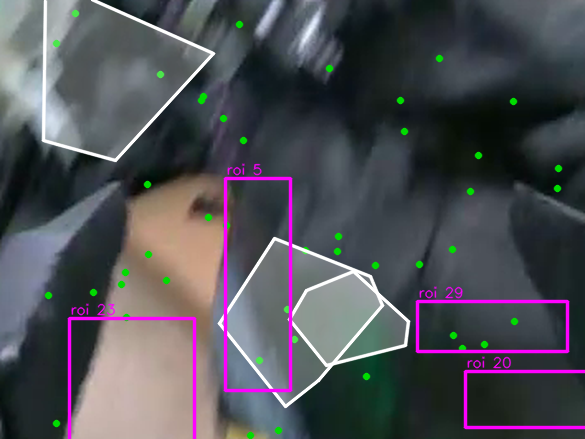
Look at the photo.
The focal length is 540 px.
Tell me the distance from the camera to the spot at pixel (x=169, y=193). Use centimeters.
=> About 91.8 centimeters.
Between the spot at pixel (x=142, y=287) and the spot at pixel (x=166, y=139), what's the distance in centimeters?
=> Close to 22.3 centimeters.
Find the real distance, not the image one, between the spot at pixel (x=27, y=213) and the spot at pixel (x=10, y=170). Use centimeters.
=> Best guess: 5.5 centimeters.
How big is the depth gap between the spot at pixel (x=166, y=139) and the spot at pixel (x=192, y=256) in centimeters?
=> The spot at pixel (x=166, y=139) is farther by 13.9 centimeters.
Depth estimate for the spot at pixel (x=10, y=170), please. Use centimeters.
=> Looks like 79.1 centimeters.
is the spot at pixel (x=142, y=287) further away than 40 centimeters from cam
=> yes
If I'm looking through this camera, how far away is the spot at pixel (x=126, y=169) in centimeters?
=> 88.2 centimeters.
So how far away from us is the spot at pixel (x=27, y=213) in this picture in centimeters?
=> Roughly 79.4 centimeters.
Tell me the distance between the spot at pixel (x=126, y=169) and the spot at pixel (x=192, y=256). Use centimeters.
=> Close to 17.9 centimeters.
